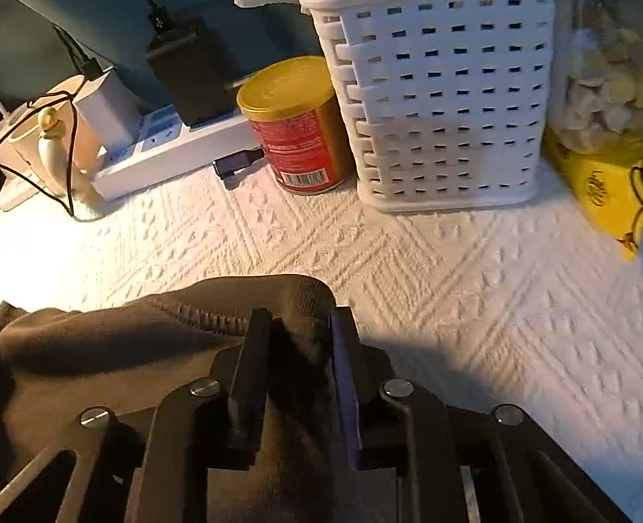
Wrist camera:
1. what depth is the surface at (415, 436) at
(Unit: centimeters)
6.6cm
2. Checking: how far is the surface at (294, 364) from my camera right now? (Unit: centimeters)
12.2cm
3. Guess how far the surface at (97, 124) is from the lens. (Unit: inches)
8.8in
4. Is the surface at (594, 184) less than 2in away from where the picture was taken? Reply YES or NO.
NO
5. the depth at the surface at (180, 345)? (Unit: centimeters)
13.8cm
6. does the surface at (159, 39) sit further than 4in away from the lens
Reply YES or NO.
YES
